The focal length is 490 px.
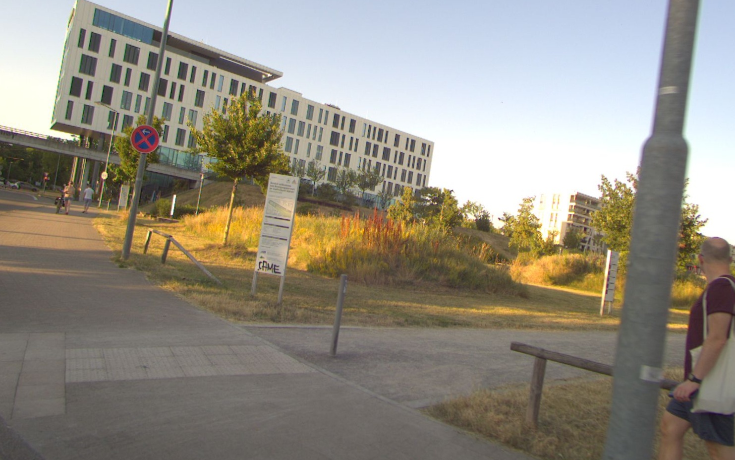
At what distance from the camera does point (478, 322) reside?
9836 mm

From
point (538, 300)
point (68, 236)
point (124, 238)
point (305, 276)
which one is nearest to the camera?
point (305, 276)

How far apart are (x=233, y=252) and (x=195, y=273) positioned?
571 cm

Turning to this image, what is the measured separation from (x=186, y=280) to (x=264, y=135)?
8108mm

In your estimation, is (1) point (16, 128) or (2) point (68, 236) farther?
(1) point (16, 128)

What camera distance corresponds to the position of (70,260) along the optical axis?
9402 mm

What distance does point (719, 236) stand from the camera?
10.2ft

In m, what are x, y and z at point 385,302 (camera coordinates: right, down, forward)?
(0.39, 1.54, 10.74)

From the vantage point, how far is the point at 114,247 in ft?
41.8

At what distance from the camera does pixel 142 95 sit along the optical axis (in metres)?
77.3

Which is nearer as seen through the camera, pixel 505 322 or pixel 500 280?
pixel 505 322

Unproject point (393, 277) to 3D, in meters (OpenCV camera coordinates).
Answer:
(0.75, 1.33, 14.18)

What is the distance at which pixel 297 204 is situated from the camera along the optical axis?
26.3ft

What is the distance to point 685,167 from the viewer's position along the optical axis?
5.76ft

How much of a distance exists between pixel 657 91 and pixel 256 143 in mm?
15130

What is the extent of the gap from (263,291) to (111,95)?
77836mm

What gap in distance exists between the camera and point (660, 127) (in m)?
1.82

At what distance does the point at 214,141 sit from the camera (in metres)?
15.5

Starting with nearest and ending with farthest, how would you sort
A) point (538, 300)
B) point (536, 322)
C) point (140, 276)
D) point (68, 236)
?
point (140, 276) < point (536, 322) < point (68, 236) < point (538, 300)

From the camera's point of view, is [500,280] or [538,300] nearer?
[500,280]

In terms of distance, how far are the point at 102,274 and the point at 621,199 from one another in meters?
23.0

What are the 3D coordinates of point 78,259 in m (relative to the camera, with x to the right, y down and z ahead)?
(-5.70, 0.56, 9.76)

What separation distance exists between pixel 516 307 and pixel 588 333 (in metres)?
2.92
